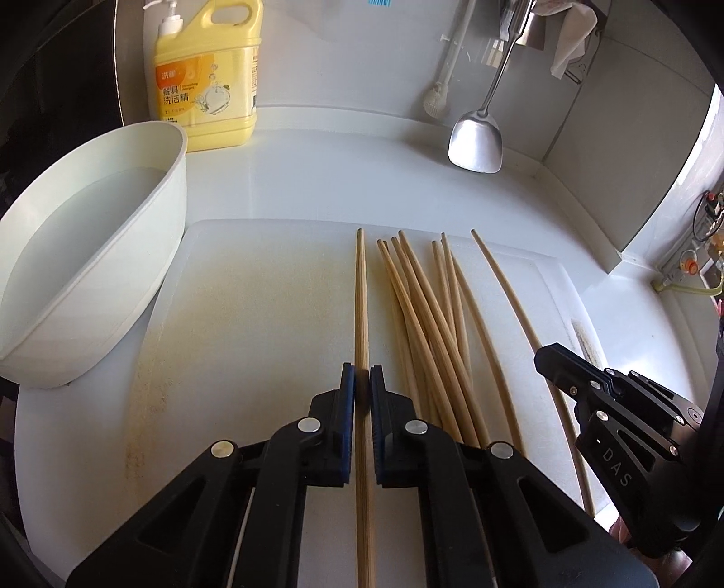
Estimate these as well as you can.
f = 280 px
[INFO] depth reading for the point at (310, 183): 267 millimetres.
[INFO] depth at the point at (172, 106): 217 millimetres.
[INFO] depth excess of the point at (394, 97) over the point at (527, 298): 124 millimetres.
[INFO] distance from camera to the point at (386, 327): 173 millimetres.
